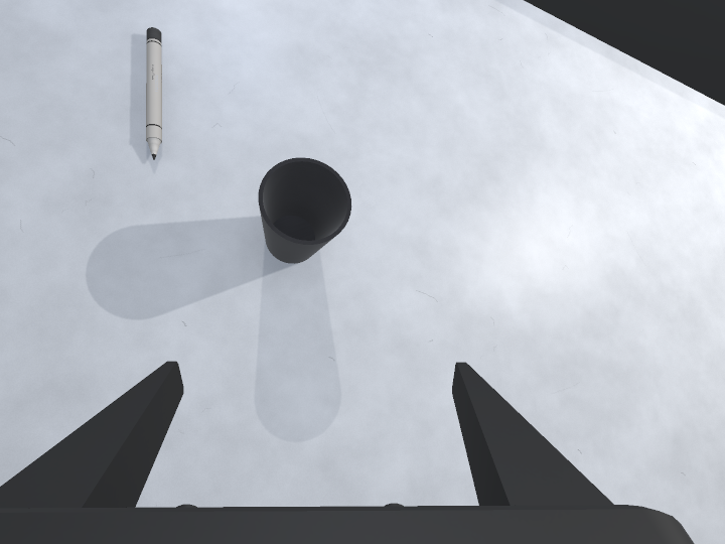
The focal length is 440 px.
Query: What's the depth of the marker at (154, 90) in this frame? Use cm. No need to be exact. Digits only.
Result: 37
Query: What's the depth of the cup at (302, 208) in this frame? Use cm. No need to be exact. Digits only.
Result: 37
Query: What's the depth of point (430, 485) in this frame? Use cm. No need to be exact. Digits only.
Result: 36
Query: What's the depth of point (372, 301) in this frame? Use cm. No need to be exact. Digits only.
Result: 39
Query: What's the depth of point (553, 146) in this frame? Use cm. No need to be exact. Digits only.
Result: 50
